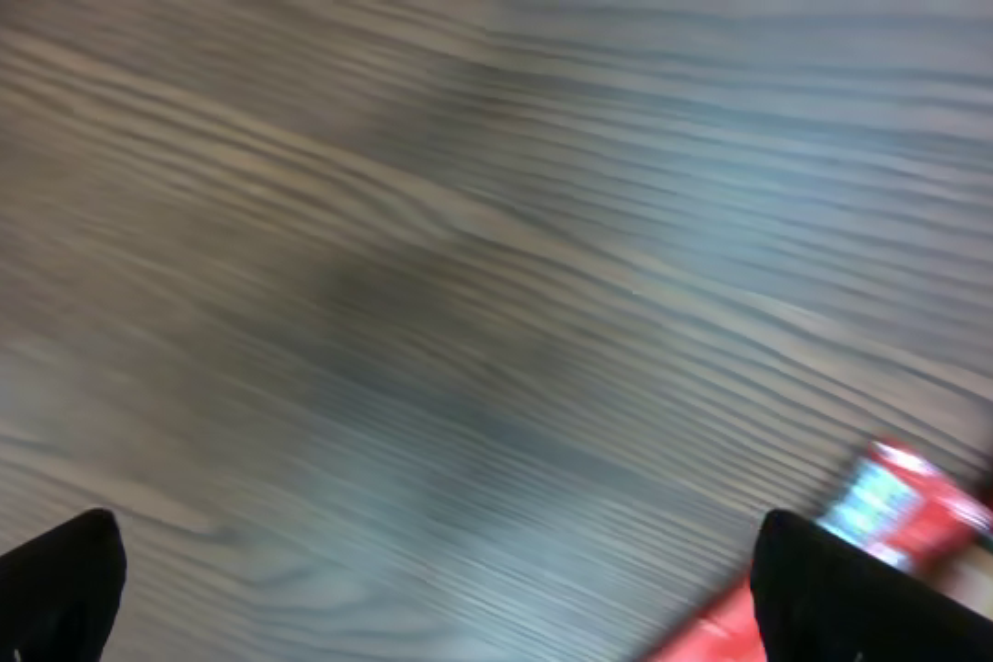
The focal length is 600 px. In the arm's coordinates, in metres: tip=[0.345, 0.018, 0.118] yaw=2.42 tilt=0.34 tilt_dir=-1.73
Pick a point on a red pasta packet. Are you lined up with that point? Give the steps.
Red pasta packet: pixel (901, 513)
Where the gripper would land: (489, 367)
Gap right in the picture ≈ 0.141 m
Gap up in the picture ≈ -0.044 m
Picture right, in the arm's axes = (cos(yaw), sin(yaw)) = (cos(2.42), sin(2.42)) = (-0.751, 0.661)
Picture up, in the arm's axes = (-sin(yaw), cos(yaw)) = (-0.661, -0.751)
Move = gap right × picture right + gap up × picture up = 0.141 × (-0.751, 0.661) + (-0.044) × (-0.661, -0.751) = (-0.077, 0.126) m
New position = tip + move = (0.345, 0.018) + (-0.077, 0.126) = (0.268, 0.144) m
Distance to move = √((-0.077)² + 0.126²) = 0.148 m
Lined up (within 0.02 m)? 0.148 ≥ 0.02, so no
